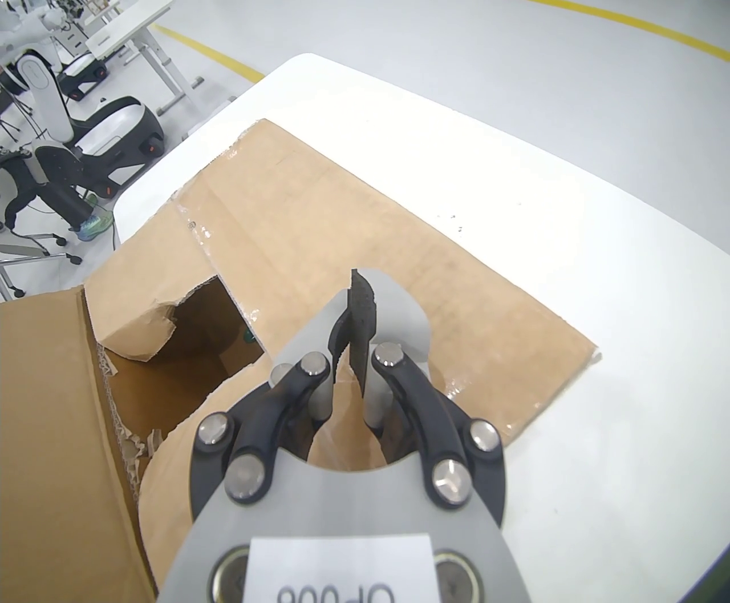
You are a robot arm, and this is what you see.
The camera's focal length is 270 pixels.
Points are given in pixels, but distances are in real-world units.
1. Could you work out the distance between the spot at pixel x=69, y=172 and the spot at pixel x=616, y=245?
about 2310 millimeters
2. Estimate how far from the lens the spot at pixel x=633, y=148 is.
about 905 millimeters
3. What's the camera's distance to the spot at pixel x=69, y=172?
about 1454 millimeters
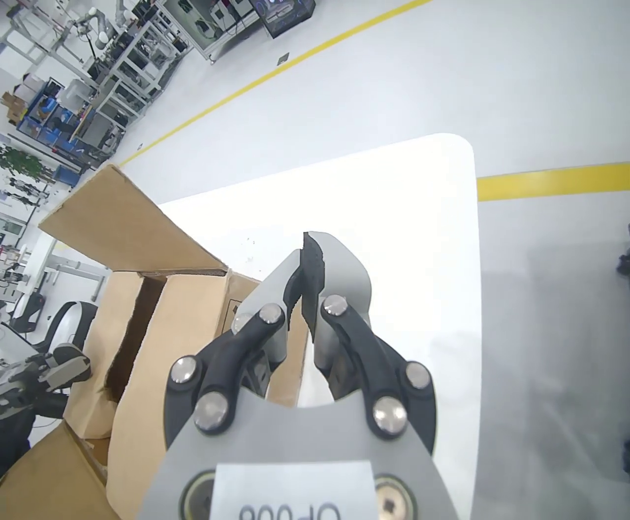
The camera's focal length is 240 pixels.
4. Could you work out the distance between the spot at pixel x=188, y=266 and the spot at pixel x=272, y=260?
about 188 millimeters
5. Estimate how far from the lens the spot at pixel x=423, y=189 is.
about 310 millimeters
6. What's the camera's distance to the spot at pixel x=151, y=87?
about 3920 millimeters
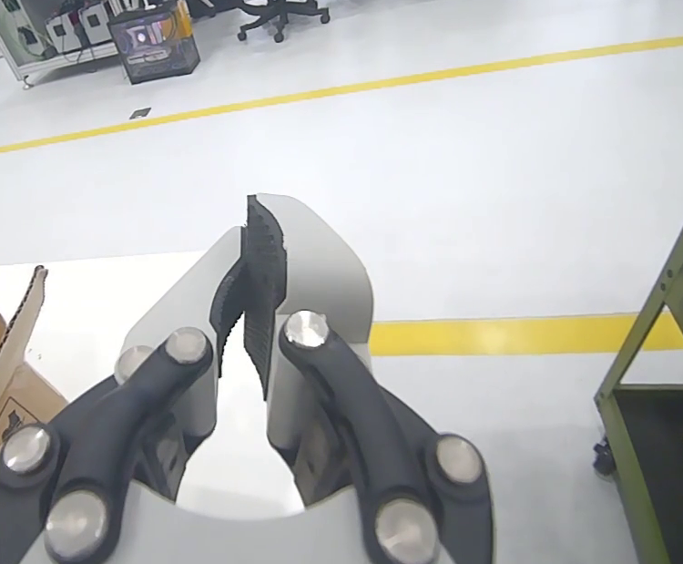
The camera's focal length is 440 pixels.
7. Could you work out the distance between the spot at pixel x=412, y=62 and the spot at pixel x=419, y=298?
about 1505 millimeters
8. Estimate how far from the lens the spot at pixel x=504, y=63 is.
about 2044 millimeters
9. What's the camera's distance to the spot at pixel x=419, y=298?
about 1233 millimeters
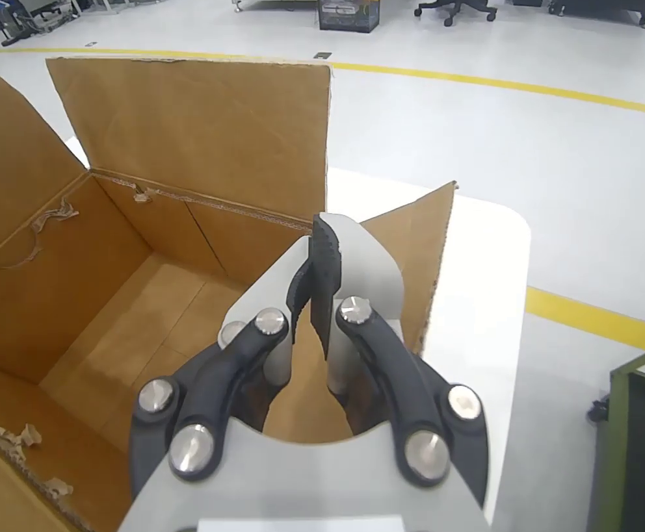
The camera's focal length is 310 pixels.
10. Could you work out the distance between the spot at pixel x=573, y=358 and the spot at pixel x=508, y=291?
about 756 millimeters
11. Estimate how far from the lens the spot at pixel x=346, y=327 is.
about 84 millimeters
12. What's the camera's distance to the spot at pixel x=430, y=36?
about 2229 millimeters
